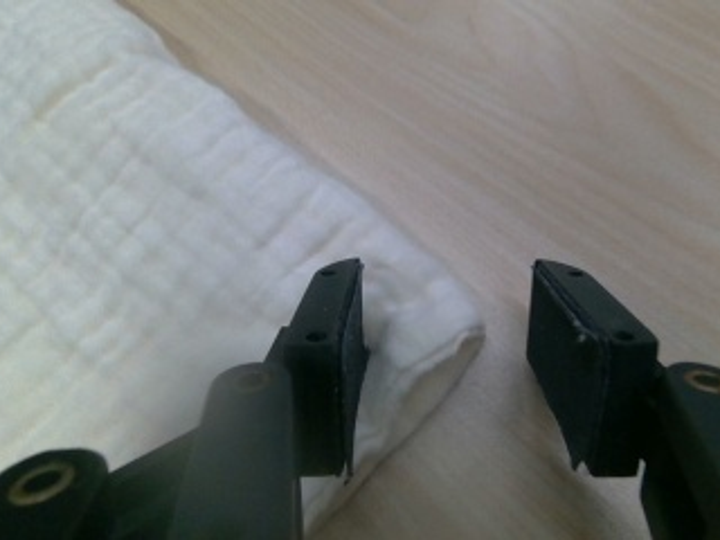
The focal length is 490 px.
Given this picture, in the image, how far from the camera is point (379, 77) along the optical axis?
152mm

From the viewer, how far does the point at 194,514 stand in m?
0.05

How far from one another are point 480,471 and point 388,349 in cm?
3.6

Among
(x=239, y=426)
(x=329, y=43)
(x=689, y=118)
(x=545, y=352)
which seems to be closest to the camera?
(x=239, y=426)

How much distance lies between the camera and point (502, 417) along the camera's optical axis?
10.5 cm

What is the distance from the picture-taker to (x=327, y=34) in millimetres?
163

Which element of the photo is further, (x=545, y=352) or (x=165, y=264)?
(x=165, y=264)

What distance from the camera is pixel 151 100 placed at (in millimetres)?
143

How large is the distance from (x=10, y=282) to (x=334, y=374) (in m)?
0.10

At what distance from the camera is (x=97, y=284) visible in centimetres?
12.2

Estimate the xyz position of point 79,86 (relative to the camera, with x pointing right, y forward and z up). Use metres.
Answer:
(-0.082, 0.152, 0.054)

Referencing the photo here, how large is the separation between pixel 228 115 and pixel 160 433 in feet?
0.27

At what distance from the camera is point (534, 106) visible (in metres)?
0.14

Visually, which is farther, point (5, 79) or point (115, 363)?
point (5, 79)

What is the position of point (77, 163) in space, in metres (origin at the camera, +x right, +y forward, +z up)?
(-0.077, 0.141, 0.029)

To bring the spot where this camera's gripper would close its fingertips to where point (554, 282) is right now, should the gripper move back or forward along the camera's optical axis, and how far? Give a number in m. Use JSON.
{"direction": "back", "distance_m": 0.028}

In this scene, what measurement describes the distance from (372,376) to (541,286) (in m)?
0.04

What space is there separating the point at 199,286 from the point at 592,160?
0.346 feet

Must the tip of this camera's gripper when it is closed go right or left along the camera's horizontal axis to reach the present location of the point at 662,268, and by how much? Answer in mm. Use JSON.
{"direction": "right", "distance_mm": 55}

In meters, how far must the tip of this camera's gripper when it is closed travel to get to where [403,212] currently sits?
0.03

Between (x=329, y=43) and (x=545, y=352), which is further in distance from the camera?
(x=329, y=43)

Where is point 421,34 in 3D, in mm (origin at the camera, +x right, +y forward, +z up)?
(20, 157, 76)

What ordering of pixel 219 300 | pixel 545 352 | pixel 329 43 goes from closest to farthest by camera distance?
pixel 545 352, pixel 219 300, pixel 329 43

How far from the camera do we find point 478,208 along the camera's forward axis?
128 millimetres

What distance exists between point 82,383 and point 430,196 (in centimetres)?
9.2

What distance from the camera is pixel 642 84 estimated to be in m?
0.14

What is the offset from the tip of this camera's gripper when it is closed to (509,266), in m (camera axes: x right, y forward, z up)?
(0.018, 0.008, 0.007)
